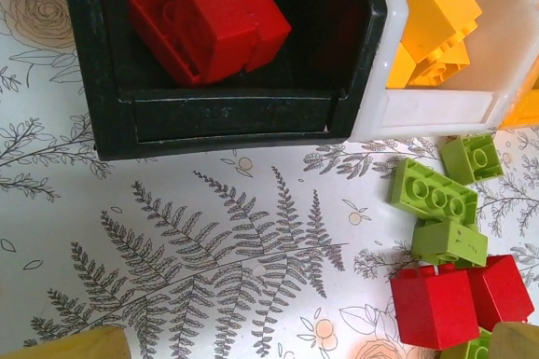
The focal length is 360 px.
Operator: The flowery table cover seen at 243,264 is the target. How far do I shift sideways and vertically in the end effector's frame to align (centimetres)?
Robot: Left: 3.2 centimetres / down: 3.6 centimetres.
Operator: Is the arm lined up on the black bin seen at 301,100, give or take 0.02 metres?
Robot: Nope.
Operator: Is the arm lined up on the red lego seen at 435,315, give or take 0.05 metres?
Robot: Nope.
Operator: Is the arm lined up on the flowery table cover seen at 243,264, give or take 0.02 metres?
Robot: Nope.
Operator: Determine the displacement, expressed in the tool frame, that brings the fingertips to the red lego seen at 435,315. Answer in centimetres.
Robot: Right: 6.9 centimetres / down: 6.4 centimetres / forward: 7.9 centimetres.
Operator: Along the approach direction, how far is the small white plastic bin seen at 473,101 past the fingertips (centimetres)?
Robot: Approx. 16.1 centimetres.
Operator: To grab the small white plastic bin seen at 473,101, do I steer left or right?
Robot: Right.
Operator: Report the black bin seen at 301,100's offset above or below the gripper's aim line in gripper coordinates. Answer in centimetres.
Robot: Up: 4.3 centimetres.
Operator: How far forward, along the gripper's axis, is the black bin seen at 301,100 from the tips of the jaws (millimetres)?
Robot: Approx. 105 millimetres.
